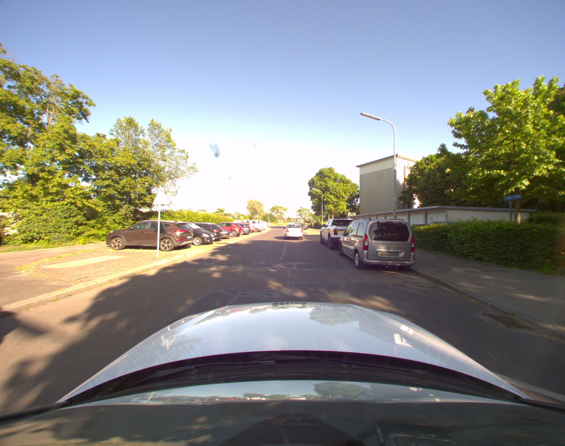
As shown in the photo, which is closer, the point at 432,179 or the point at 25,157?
the point at 25,157

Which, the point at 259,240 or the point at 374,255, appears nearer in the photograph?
the point at 374,255

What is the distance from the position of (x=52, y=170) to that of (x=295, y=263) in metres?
14.1

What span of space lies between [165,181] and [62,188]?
6.21 metres

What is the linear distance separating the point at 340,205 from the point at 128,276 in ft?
145

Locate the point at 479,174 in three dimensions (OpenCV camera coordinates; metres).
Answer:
(8.84, -2.12, 9.68)

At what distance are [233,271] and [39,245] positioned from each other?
474 inches

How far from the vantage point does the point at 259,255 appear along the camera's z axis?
10.1 metres

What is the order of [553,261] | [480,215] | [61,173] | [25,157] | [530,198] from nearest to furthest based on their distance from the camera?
[553,261]
[530,198]
[25,157]
[61,173]
[480,215]

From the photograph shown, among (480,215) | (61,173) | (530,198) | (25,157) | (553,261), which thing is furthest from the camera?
(480,215)

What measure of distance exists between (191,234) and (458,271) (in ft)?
40.3

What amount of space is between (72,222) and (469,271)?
18.7m

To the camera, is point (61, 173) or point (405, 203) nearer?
point (61, 173)

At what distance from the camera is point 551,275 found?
5.56 metres

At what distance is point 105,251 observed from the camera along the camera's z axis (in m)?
10.1

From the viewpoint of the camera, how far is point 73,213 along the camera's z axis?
12.2m

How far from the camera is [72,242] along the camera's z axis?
12.2 metres

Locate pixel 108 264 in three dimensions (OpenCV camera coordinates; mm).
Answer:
(-6191, 1473, 7337)

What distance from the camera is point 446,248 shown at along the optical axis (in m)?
9.73

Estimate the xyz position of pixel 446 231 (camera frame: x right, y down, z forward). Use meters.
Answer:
(7.34, 0.43, 9.73)

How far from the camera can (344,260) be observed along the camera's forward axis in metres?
8.98

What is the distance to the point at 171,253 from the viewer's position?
10.1 metres

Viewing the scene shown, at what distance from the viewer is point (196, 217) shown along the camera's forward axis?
85.4 feet
